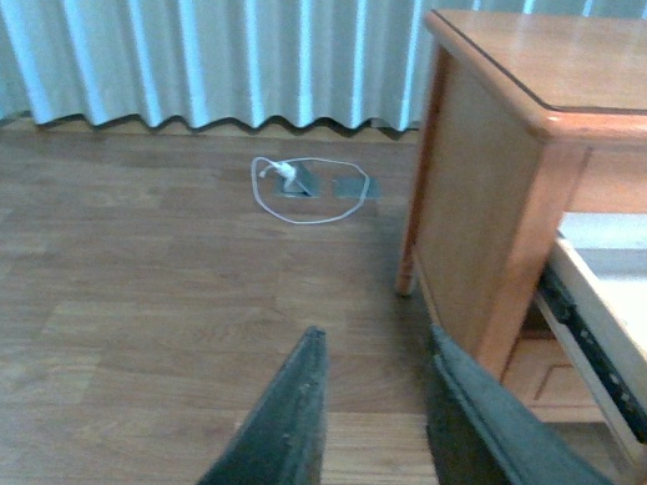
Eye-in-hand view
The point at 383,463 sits 68.1 cm from the camera.
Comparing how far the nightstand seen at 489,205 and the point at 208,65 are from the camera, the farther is the point at 208,65.
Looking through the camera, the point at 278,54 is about 149.9 cm away.
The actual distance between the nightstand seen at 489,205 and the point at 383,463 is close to 39.5 cm.
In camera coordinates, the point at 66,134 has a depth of 159.2 cm.
